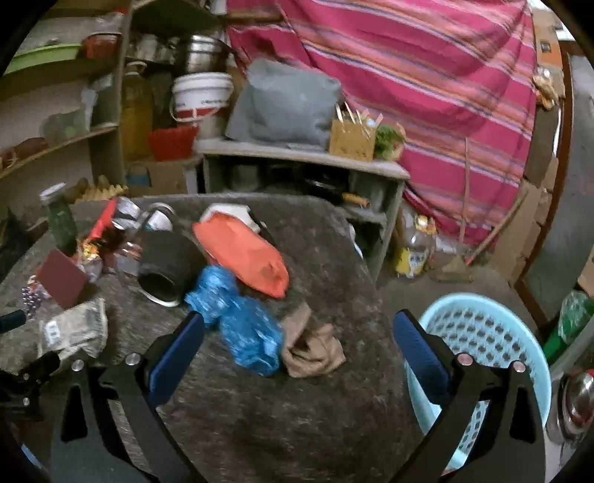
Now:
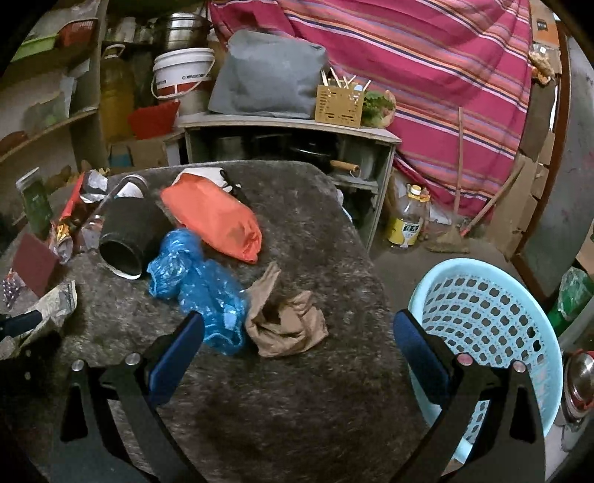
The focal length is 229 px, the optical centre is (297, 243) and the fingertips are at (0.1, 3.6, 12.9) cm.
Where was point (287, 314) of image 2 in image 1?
[314, 344]
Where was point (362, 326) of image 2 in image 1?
[372, 353]
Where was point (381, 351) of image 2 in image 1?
[386, 373]
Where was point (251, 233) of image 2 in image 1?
[279, 272]
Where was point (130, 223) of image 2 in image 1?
[170, 258]
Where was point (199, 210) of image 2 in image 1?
[230, 247]
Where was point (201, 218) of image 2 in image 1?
[233, 255]
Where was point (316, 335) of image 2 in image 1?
[335, 360]
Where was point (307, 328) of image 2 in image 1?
[329, 355]
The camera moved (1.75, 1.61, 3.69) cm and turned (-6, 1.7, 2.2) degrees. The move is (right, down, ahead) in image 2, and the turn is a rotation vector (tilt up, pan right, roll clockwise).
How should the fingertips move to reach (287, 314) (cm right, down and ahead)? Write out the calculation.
Match in image 1: (314, 344)
Lens distortion: too large to triangulate
Depth by eye ~ 13.6 cm
Right of the camera ~ -0.7 cm
Down from the camera ~ 4.4 cm
Offset = (right, down, depth) - fingertips = (-0.7, 4.4, 13.6) - (0.1, 3.6, 12.9) = (-0.8, 0.8, 0.7) cm
Between the fingers? yes
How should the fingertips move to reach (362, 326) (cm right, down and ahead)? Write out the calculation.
Match in image 1: (372, 353)
Lens distortion: too large to triangulate
Depth by eye ~ 16.4 cm
Right of the camera ~ 5.0 cm
Down from the camera ~ 6.4 cm
Offset = (right, down, depth) - fingertips = (5.0, 6.4, 16.4) - (0.1, 3.6, 12.9) = (4.9, 2.8, 3.5) cm
Between the fingers? no
